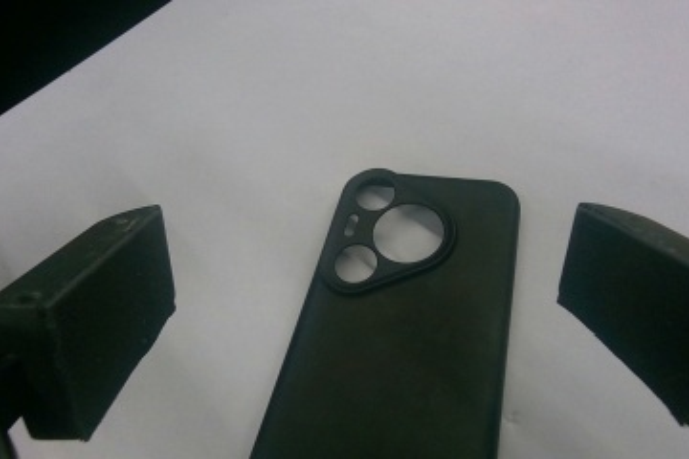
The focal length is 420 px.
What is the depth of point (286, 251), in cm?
19.3
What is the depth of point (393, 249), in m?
0.177
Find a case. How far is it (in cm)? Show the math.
Pixel: (420, 335)
Opposite edges: (301, 312), (507, 332)
Apparent span = sqrt((507 - 301)^2 + (332 - 312)^2) = 207 px
Real span: about 7.5 cm
Depth = focal length * real span / apparent span = 420 * 7.5 / 207 = 15.2 cm
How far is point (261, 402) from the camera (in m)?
0.157
